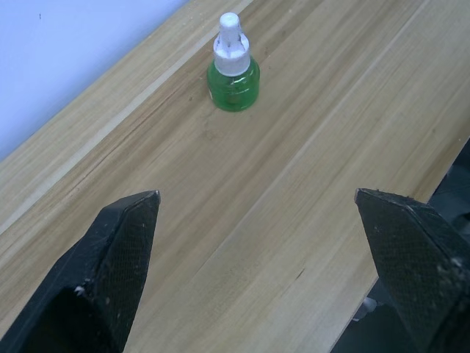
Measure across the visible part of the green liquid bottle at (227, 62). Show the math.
Actual size ≈ 3.5 cm
Edges: (212, 62), (255, 62)
Size in pixels = 255 - 212 = 43 px
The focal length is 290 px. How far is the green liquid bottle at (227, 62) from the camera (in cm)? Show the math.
Depth = focal length * actual size / size in pixels = 290 * 3.5 / 43 = 23.6 cm
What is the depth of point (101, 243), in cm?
6.4
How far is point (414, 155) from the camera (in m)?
0.240
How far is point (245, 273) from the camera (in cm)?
21.4
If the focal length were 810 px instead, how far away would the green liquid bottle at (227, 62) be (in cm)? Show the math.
Depth = focal length * actual size / size in pixels = 810 * 3.5 / 43 = 65.9 cm
